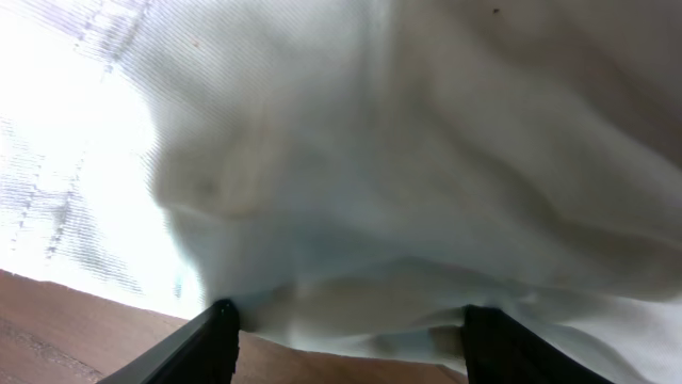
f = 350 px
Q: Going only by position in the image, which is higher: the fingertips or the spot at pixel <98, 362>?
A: the fingertips
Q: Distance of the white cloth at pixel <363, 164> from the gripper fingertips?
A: about 0.044 metres
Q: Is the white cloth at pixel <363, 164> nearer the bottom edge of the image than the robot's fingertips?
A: no
